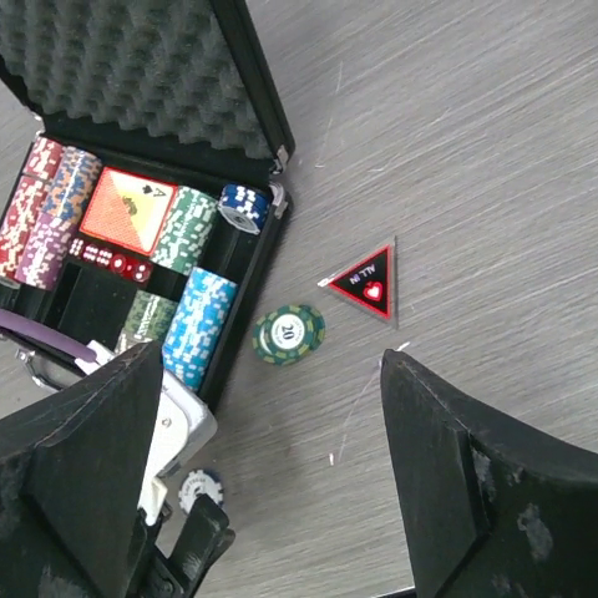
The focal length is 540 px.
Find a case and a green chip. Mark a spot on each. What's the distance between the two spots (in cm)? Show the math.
Case: at (141, 77), depth ~ 41.1 cm
Green chip: at (292, 329), depth ~ 40.5 cm
Gap across the image ~ 22.4 cm
Depth gap = 41.1 - 40.5 = 0.6 cm
Distance = sqrt(gap across the image**2 + depth gap**2) = sqrt(22.4**2 + 0.6**2) = 22.4 cm
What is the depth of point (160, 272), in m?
0.47
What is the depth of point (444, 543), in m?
0.09
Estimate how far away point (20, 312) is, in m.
0.53
